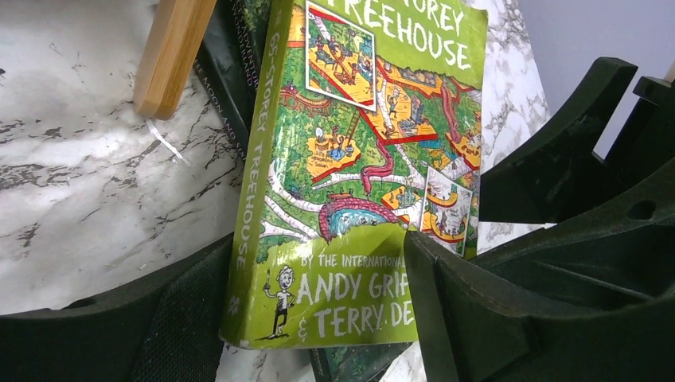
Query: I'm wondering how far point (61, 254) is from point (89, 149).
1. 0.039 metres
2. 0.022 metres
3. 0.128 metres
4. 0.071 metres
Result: 1
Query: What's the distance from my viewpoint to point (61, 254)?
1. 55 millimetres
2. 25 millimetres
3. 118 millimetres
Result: 3
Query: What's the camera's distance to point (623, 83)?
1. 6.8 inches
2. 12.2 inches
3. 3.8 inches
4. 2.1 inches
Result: 1
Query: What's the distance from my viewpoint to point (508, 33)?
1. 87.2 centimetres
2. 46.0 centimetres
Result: 2
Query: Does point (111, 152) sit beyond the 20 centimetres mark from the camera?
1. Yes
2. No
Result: 2
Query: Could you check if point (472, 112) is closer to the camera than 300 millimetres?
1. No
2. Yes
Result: 2
